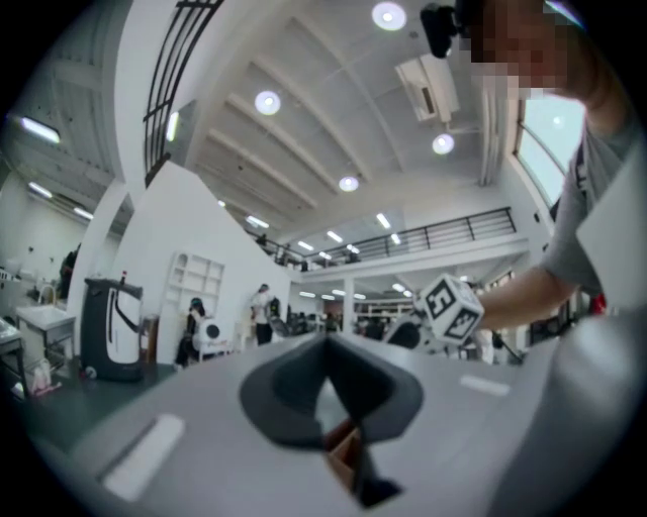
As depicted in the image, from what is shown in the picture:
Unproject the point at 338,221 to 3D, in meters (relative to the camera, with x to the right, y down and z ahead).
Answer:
(0.599, -1.546, 6.196)

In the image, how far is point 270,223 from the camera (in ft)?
27.379

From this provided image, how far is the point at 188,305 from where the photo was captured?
212.3 cm

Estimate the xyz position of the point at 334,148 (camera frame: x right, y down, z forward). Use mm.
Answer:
(359, -3806, 4591)

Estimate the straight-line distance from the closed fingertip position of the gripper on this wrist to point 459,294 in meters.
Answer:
0.178

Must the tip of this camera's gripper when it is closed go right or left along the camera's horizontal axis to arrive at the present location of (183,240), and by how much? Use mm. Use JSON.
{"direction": "left", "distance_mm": 2609}

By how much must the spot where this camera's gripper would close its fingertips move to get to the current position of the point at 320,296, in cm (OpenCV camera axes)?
(-16.4, 210.5, 845.6)

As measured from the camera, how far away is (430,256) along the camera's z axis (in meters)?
3.515

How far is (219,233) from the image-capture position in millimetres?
2842

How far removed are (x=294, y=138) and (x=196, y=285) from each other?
511.3 centimetres

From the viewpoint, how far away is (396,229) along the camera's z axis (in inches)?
295.34

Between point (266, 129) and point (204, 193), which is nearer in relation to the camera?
point (204, 193)

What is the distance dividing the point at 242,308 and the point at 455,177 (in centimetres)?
704.6

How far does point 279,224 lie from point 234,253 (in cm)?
602.6

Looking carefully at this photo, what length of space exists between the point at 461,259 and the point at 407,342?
13.938 feet

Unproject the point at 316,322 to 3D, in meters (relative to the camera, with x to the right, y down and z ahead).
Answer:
(-0.366, 3.467, 7.882)

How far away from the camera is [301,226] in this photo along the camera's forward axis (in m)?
7.601

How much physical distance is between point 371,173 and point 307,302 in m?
6.992

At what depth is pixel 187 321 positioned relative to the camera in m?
1.458

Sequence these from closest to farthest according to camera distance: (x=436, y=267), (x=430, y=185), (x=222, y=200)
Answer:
1. (x=436, y=267)
2. (x=430, y=185)
3. (x=222, y=200)

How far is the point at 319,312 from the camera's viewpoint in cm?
858.4

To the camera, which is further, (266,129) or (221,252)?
(266,129)

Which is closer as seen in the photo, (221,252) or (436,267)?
(221,252)

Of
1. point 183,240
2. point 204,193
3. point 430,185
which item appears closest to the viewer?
point 183,240

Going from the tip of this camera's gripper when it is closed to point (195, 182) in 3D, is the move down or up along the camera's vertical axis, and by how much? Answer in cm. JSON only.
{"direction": "up", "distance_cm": 170.4}

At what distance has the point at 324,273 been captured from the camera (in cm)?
585.4

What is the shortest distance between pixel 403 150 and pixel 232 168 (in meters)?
6.442
